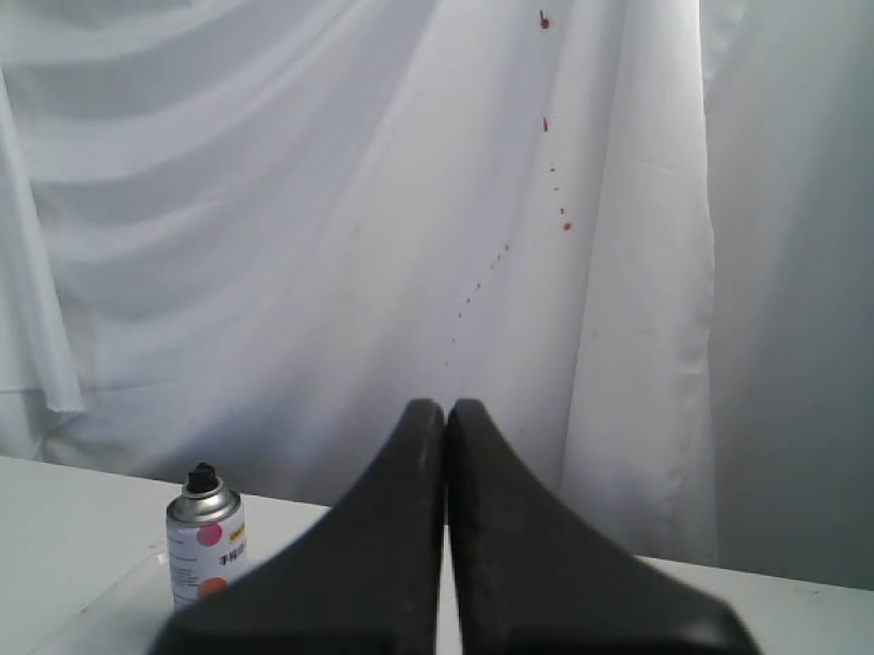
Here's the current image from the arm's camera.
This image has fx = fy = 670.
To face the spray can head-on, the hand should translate 17.1 centimeters left and 26.0 centimeters down.
